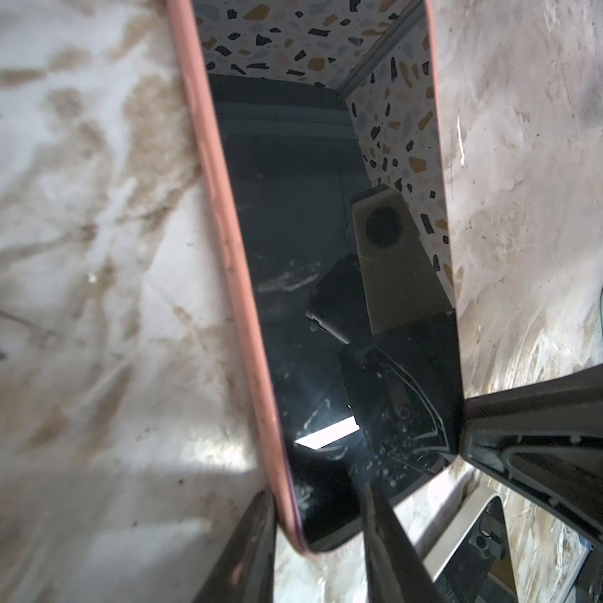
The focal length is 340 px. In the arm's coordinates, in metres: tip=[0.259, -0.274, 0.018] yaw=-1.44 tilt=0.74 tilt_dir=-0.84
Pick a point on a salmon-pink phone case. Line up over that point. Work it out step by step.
Salmon-pink phone case: at (206, 128)
Where the gripper would land: (307, 507)
Offset right in the image ≈ -0.025 m
Offset up in the image ≈ 0.092 m
Image right, in the arm's axes = (cos(yaw), sin(yaw)) = (cos(-1.44), sin(-1.44)) = (0.130, -0.991)
Image up, in the arm's axes = (-sin(yaw), cos(yaw)) = (0.991, 0.130)
Move = offset right * image right + offset up * image up = -0.025 * (0.130, -0.991) + 0.092 * (0.991, 0.130) = (0.088, 0.037) m
Goal = tip + move = (0.259, -0.274) + (0.088, 0.037) = (0.347, -0.237) m
Length of the move = sqrt(0.088^2 + 0.037^2) = 0.095 m
Lined up already (within 0.02 m)? 0.095 >= 0.02, so no
